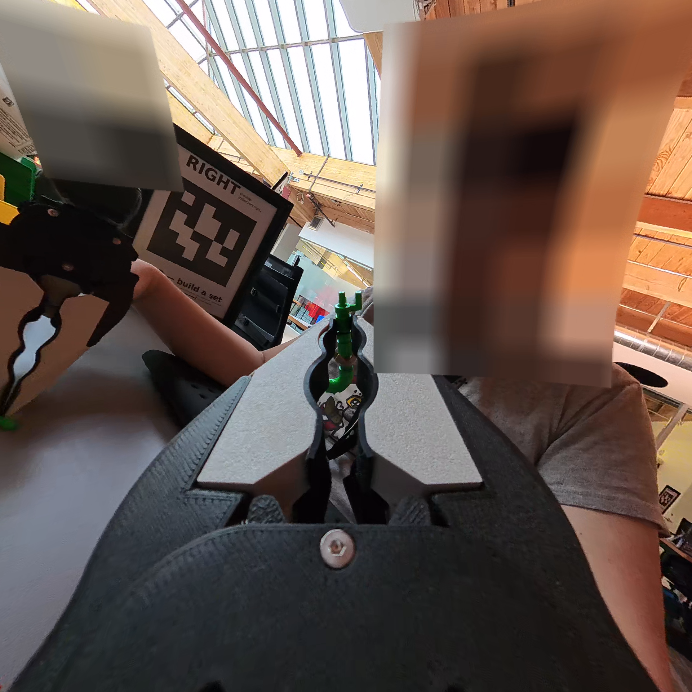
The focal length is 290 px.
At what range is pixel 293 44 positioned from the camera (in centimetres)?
484.5

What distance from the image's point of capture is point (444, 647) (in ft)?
0.13

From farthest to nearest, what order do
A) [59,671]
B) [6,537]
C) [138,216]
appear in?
[138,216] → [6,537] → [59,671]

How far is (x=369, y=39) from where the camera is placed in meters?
2.32

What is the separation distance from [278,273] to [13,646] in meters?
1.44

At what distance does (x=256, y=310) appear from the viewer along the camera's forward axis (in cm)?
162.8

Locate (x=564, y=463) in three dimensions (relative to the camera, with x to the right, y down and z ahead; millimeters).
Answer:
(217, 117, 289)

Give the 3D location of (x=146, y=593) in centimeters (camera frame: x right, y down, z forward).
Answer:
(-3.1, 3.8, 4.5)

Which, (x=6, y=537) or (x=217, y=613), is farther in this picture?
(x=6, y=537)

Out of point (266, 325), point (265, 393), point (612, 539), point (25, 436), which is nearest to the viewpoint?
point (265, 393)

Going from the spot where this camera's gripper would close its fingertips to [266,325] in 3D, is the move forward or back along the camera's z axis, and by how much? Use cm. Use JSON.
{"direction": "forward", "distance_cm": 144.3}

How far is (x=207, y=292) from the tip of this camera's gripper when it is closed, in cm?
55.0

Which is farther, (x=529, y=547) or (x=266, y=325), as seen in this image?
(x=266, y=325)

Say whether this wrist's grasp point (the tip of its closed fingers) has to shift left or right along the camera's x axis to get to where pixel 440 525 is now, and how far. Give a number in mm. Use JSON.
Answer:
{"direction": "right", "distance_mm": 20}

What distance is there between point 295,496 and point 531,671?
0.173ft

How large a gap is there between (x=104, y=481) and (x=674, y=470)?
21.154ft

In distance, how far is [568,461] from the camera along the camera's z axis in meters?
0.29

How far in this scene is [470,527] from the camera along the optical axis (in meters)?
0.06

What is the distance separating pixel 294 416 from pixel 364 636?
48mm

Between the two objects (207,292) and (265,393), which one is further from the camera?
(207,292)

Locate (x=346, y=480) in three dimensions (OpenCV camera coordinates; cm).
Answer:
(0.1, 16.7, 36.2)

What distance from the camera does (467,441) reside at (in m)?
0.07

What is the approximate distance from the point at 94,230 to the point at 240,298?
1.304 ft

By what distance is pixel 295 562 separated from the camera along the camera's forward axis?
49 millimetres

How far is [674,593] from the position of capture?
9.066ft

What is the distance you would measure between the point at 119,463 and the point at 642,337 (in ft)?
18.78

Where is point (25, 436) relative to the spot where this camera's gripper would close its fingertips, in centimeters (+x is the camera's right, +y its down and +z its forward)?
(-21.8, 7.6, 4.5)
